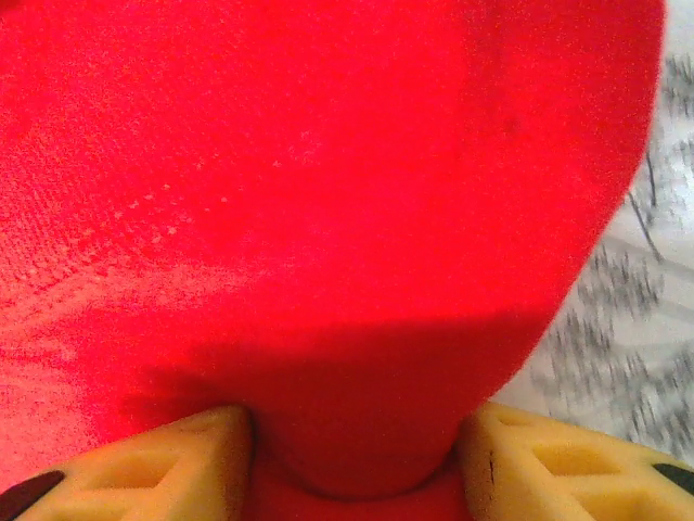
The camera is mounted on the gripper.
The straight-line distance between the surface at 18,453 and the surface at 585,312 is 13.2 cm.
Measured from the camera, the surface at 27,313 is 8.3 cm away.
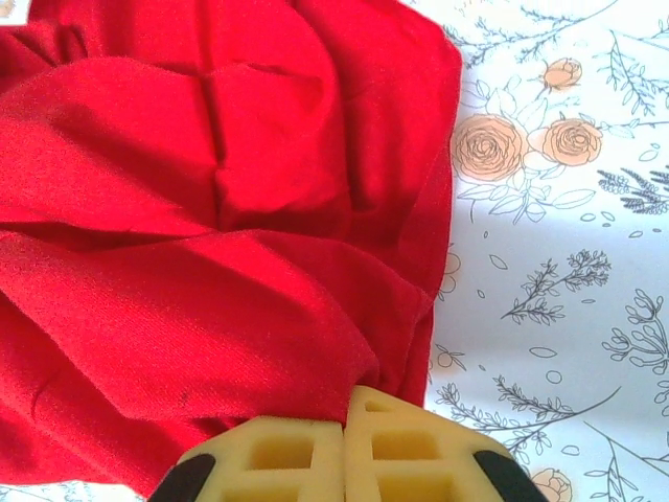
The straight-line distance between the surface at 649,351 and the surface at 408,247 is 11.4 cm.
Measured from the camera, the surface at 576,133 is 20.4 cm away.
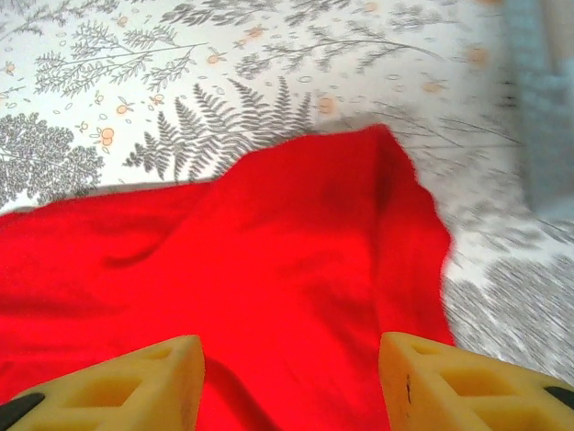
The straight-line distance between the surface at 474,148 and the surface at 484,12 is 11.6 cm.
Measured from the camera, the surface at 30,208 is 29.2 cm away.
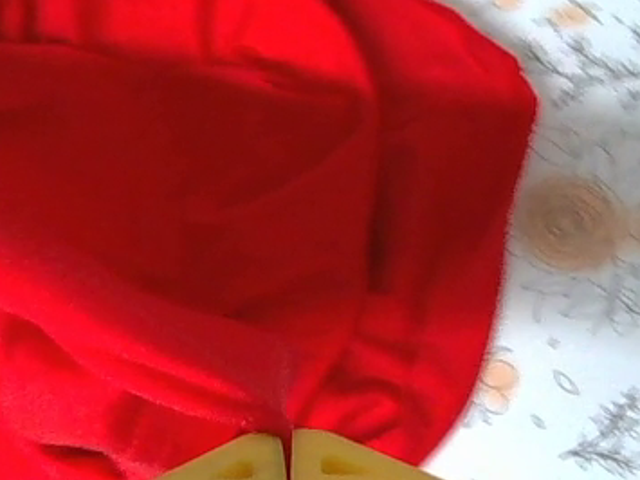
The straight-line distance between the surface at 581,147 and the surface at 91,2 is 23.9 cm.
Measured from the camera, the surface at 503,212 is 28.0 cm away.
